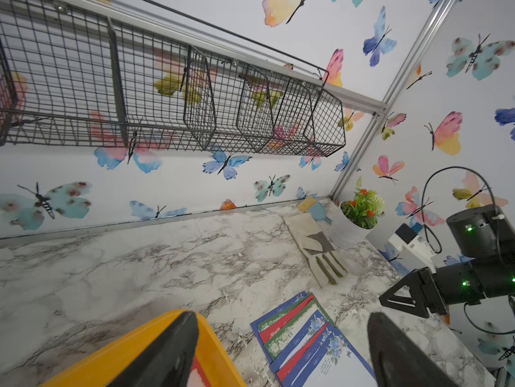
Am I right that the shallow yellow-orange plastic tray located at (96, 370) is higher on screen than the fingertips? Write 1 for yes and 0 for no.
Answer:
0
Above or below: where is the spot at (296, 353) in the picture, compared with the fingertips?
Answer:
below
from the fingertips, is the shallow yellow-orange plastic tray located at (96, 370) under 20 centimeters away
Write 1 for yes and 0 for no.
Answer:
0
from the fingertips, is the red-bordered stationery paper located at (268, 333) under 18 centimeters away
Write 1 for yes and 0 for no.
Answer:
0
